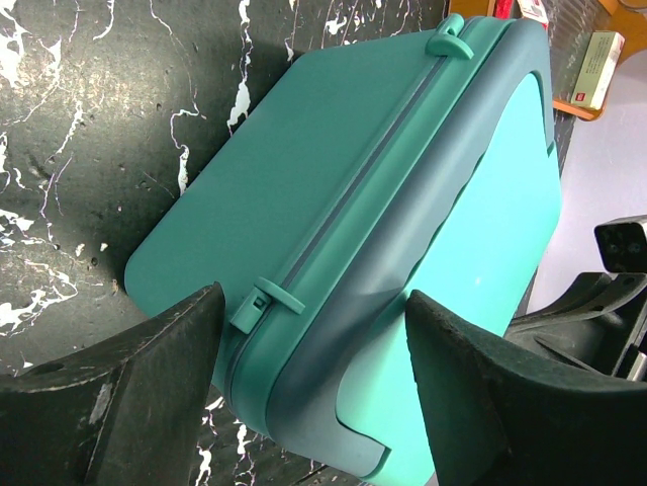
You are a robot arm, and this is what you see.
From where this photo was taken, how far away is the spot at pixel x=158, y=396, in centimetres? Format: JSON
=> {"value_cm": 9.0}
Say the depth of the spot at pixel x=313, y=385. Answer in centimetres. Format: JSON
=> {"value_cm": 12.7}
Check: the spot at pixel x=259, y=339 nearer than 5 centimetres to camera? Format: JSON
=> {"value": false}
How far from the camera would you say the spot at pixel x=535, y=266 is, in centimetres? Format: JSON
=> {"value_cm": 24.9}
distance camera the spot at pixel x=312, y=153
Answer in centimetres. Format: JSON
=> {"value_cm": 18.0}
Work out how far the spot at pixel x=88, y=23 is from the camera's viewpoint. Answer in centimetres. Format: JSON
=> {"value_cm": 18.7}
